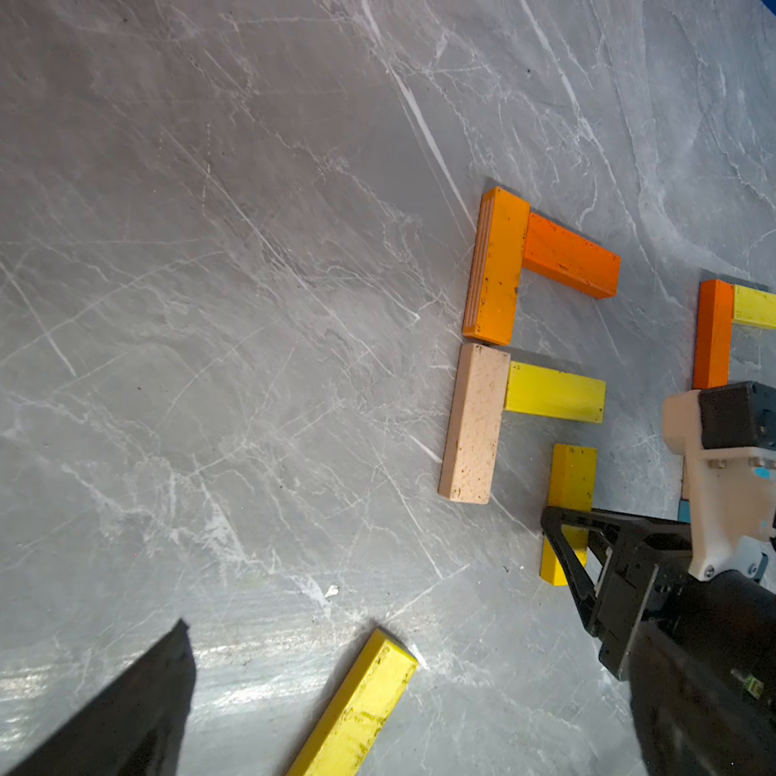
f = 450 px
Question: Left or right: where is the tan plank at <472, 423> relative to the jaws?
Answer: Right, that's it.

Question: So is the side orange plank at <494, 265> closer to the fingertips, or the top orange plank at <570, 256>?
Answer: The side orange plank sits closer.

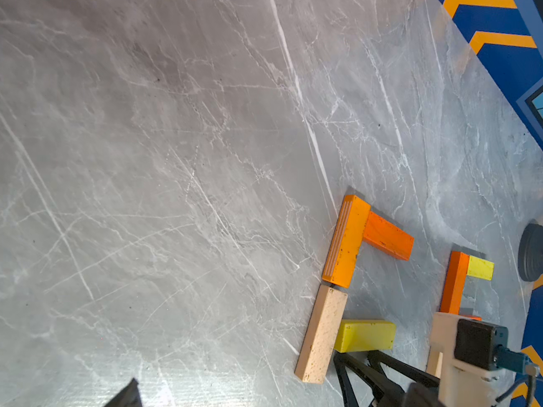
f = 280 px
Question: Left or right: where is the tan block at <321, 333> relative to the jaws?
Answer: Right, that's it.

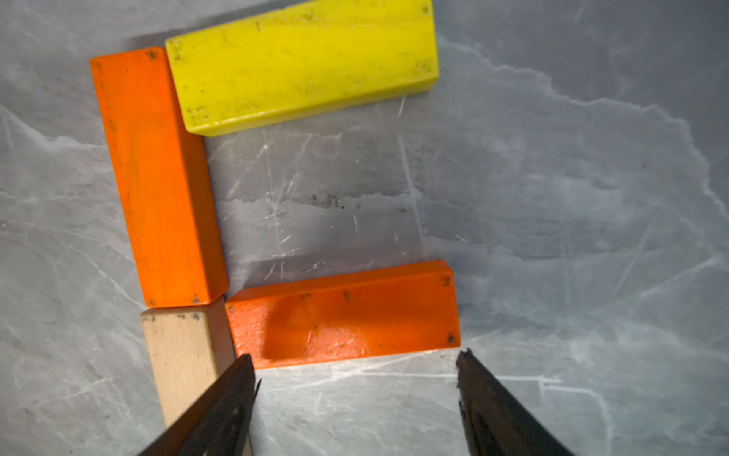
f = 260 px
Question: Left or right: where is the orange plank at <157, 176> relative to the jaws?
Answer: Left, that's it.

